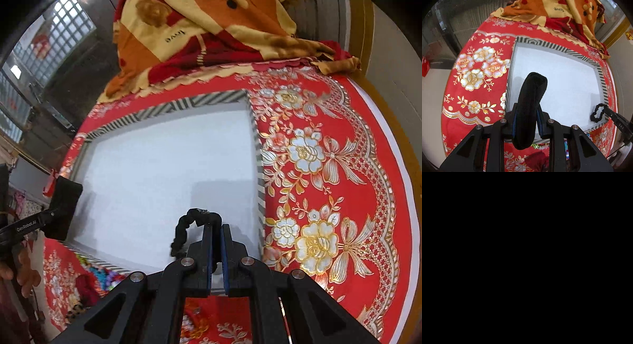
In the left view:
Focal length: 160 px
- the thin black scrunchie @ [185, 227] / point [151, 189] distance (centimeters): 8.4
- more remote of point [187, 220] and point [151, 189]: point [151, 189]
- camera range to the thin black scrunchie @ [185, 227] (centimeters): 14.4
- point [90, 130] depth value (centimeters): 34.7
- point [193, 314] compared to the flowered red cloth @ [316, 185], nearer: point [193, 314]
- dist the flowered red cloth @ [316, 185] to point [345, 225] (centimeters): 5.7
- deeper object, point [94, 189] vs point [328, 223]: point [94, 189]
